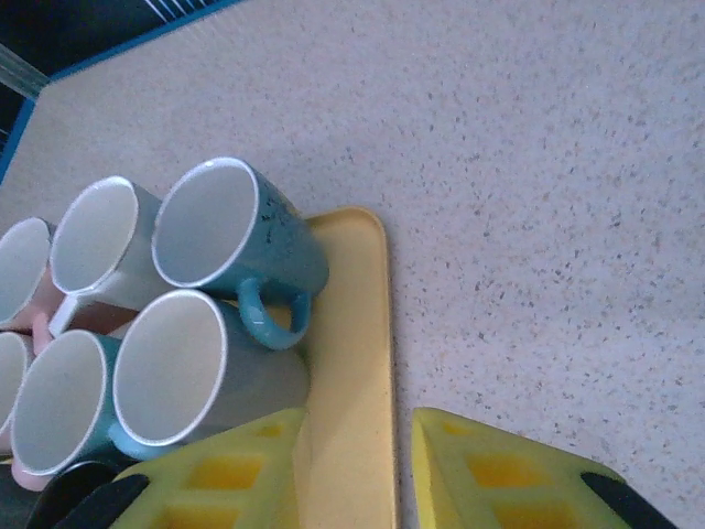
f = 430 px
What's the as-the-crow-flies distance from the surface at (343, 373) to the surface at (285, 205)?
117 millimetres
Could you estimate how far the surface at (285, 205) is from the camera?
262 millimetres
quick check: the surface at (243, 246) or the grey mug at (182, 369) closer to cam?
the surface at (243, 246)
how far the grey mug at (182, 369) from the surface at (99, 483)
72 millimetres
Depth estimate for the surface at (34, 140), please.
651 millimetres
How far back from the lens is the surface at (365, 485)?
257 millimetres
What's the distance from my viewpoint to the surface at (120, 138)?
539 millimetres
